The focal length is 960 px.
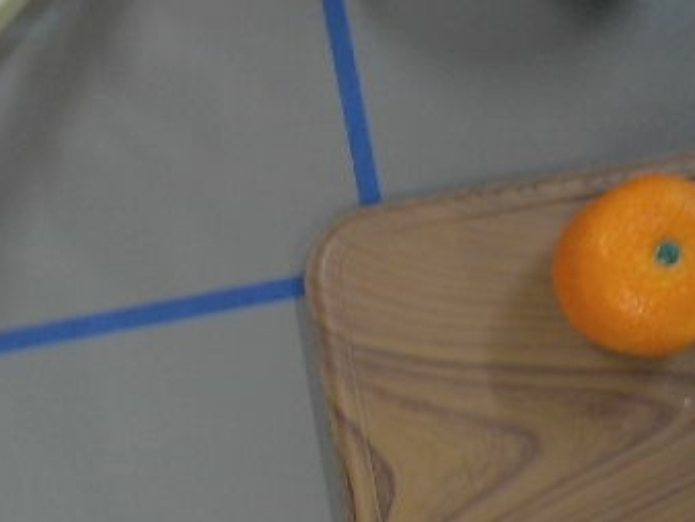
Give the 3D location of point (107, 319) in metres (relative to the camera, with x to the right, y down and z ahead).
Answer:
(-0.109, 0.026, 0.428)

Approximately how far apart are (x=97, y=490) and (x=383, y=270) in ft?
0.524

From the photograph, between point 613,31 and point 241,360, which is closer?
point 241,360

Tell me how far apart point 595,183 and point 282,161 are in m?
0.141

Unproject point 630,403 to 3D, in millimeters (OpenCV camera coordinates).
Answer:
(122, 62, 418)

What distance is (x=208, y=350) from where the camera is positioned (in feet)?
1.398

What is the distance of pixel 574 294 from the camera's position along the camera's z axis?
39.0 cm

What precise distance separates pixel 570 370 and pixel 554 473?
4.5 cm

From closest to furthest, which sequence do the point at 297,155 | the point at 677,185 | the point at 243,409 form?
the point at 677,185
the point at 243,409
the point at 297,155

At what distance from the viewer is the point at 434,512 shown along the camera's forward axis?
1.327 feet

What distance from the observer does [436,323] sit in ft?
1.383

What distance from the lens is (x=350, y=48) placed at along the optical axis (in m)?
0.461

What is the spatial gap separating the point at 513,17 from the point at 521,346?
157 mm

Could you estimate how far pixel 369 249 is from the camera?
42.7 centimetres

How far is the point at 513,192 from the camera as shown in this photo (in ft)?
1.427

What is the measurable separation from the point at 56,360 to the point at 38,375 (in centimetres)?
1.0

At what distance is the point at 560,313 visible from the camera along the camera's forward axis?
0.425 metres

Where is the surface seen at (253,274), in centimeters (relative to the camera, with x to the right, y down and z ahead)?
(-4.3, 0.6, 43.5)

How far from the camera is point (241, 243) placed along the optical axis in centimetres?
43.8

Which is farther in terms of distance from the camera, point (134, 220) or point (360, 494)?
point (134, 220)

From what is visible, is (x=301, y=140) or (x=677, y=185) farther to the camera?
(x=301, y=140)

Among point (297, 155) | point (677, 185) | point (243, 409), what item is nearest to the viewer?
point (677, 185)

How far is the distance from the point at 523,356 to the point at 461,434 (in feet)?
0.143
